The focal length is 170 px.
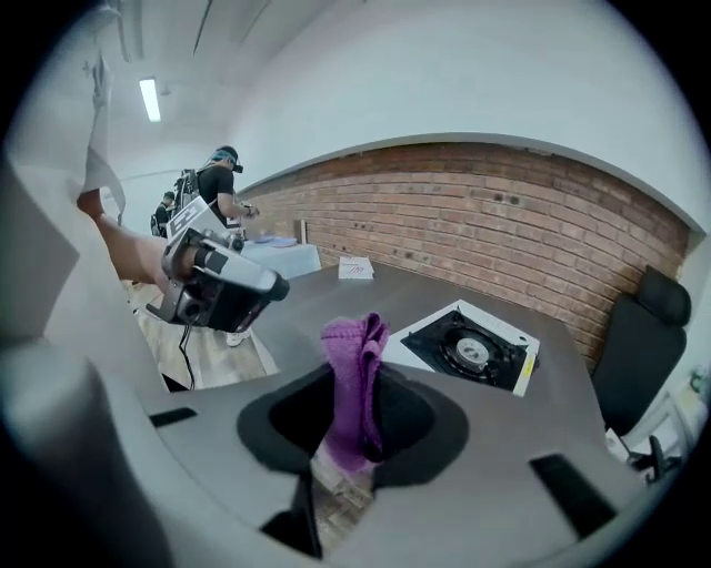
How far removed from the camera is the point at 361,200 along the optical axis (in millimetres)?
1029

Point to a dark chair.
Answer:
[646, 332]

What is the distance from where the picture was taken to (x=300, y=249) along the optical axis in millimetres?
1364

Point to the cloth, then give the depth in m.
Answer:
[353, 382], 0.090 m

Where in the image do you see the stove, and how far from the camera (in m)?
(470, 346), 0.298 m

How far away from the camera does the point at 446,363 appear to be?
10.38 inches

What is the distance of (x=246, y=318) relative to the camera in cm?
18.4

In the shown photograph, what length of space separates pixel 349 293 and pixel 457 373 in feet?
1.599

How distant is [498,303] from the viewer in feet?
2.000

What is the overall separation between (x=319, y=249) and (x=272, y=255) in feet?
1.365

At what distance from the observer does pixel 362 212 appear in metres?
1.050

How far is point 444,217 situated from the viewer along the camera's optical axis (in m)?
0.736

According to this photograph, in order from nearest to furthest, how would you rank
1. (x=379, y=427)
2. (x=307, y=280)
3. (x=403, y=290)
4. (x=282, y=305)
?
(x=379, y=427), (x=282, y=305), (x=403, y=290), (x=307, y=280)

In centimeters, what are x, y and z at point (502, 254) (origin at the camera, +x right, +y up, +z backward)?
(66.8, 11.8, -59.9)

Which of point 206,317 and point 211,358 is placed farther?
point 211,358

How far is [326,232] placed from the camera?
134.3 centimetres

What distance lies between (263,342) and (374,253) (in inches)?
33.40

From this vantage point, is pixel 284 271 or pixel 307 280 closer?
pixel 307 280

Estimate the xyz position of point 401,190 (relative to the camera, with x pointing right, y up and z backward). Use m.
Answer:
(0.266, 0.500, -0.838)

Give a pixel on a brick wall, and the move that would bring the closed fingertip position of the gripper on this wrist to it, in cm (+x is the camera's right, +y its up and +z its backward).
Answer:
(500,223), offset (65.1, 30.5, -46.6)

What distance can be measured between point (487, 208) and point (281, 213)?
189.6 cm
